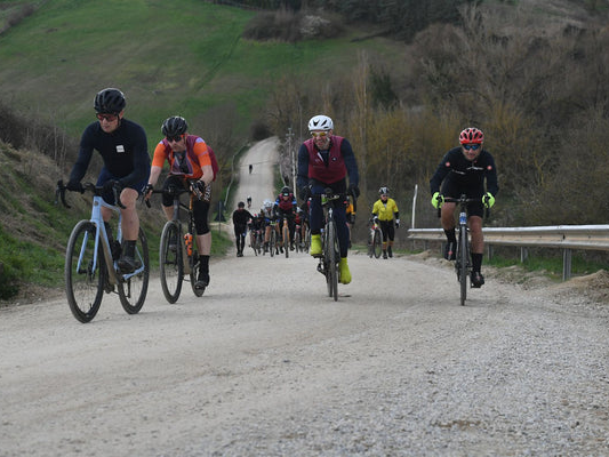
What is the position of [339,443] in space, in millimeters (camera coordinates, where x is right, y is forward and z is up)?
(157, 3846, -956)

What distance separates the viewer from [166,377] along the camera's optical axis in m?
5.17

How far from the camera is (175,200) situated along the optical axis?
1069 centimetres

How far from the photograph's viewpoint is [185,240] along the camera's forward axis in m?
10.9

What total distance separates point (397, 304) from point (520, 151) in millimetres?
39831

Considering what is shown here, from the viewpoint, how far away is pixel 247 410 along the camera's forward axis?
14.3ft

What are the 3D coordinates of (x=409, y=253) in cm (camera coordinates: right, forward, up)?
(362, 2978, -85)

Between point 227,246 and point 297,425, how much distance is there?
36.7 metres

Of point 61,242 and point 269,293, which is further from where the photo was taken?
point 61,242

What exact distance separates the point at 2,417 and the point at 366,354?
2.72 metres

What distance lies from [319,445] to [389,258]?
852 inches

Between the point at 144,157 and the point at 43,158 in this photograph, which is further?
the point at 43,158

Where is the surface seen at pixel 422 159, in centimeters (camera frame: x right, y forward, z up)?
(833, 6129, 489)

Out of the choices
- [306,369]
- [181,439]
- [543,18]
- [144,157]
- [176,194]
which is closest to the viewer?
[181,439]

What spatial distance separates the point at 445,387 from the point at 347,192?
238 inches

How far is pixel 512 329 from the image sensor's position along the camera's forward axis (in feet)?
25.3

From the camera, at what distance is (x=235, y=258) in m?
27.2

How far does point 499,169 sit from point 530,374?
144 ft

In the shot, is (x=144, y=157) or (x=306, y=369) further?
(x=144, y=157)

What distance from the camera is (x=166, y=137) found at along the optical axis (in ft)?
35.5

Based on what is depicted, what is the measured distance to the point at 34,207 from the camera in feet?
61.5

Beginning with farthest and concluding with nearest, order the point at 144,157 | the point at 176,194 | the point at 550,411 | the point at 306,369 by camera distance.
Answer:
the point at 176,194 > the point at 144,157 > the point at 306,369 > the point at 550,411

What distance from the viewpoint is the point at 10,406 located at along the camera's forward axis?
174 inches
